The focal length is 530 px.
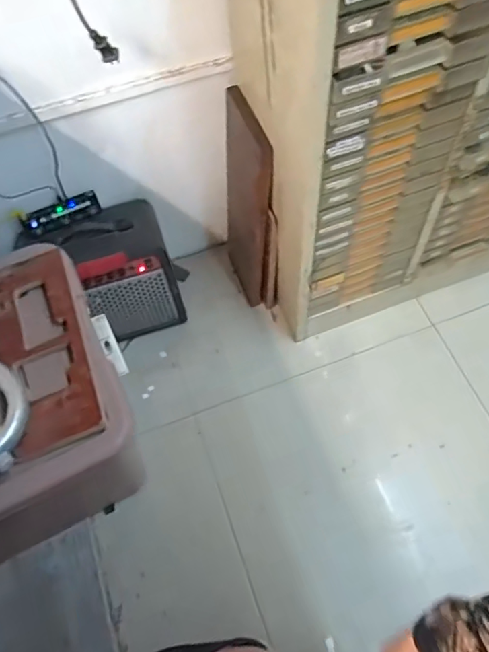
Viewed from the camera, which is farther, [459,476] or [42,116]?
[459,476]

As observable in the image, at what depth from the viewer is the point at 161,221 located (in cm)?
131.3

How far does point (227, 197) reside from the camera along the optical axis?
1.245m

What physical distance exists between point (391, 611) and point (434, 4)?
3.294 ft

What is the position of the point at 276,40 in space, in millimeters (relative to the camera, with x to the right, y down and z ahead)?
(42, -383, 702)

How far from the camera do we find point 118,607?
1047 mm

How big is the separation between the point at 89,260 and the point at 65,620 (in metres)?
0.696

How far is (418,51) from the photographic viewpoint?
2.210 ft

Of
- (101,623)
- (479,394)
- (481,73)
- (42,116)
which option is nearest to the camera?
(481,73)

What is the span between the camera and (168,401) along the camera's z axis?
49.18 inches

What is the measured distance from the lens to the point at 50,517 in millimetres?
1031

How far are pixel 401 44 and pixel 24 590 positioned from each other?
1.118m

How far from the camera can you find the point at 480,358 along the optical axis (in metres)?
1.220

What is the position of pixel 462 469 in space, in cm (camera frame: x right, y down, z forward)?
(45.4, 29.9, 112.4)

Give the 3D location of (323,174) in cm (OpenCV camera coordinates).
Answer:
(11.7, -22.5, 78.6)

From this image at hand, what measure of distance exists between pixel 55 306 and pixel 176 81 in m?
0.469

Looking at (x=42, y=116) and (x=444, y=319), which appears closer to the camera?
(x=42, y=116)

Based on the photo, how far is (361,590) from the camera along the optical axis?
1045 mm

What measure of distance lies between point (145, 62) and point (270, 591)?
1008 mm

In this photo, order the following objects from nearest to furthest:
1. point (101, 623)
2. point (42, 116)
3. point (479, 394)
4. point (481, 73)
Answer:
point (481, 73)
point (42, 116)
point (101, 623)
point (479, 394)

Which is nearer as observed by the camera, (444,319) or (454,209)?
(454,209)

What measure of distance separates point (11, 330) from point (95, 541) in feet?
1.554

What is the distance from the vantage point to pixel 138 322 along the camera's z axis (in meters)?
1.248
